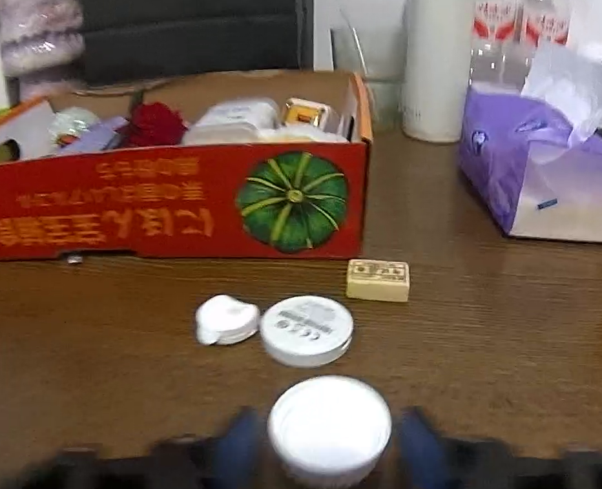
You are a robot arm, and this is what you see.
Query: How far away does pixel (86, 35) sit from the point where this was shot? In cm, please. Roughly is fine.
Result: 49 centimetres
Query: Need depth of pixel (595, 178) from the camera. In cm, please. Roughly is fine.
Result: 27 centimetres
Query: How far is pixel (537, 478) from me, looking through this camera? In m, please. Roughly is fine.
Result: 0.07 metres
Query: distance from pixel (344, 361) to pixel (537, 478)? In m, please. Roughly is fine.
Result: 0.14 metres
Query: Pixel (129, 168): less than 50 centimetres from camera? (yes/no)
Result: yes
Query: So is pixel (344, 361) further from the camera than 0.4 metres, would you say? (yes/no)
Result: no
